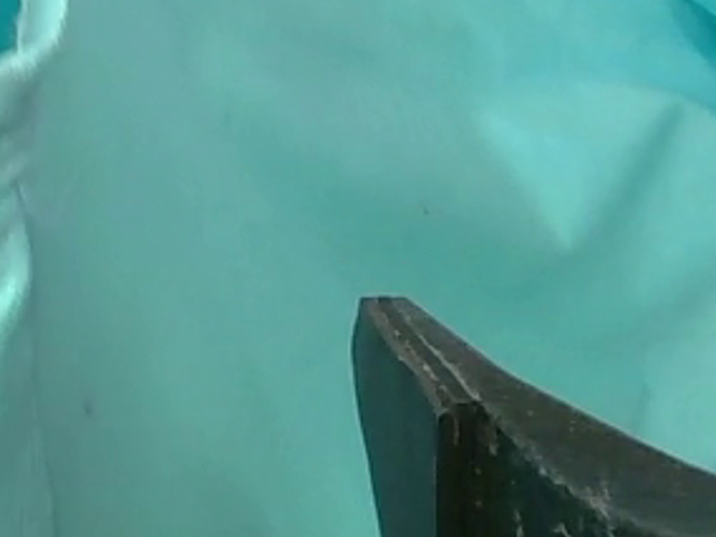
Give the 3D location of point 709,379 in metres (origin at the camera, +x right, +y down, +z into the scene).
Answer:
(0.136, 0.043, 0.419)

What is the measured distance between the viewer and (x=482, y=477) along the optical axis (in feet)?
0.303

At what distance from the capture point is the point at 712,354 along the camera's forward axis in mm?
422

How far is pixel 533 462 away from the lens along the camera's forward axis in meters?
0.088

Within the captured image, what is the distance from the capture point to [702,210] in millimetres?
427

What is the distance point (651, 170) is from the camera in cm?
41.6

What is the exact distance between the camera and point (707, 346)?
0.422 meters

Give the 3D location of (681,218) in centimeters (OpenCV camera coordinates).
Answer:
(12.8, -2.1, 42.1)

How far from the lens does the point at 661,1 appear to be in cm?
44.2

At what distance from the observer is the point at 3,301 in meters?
0.117
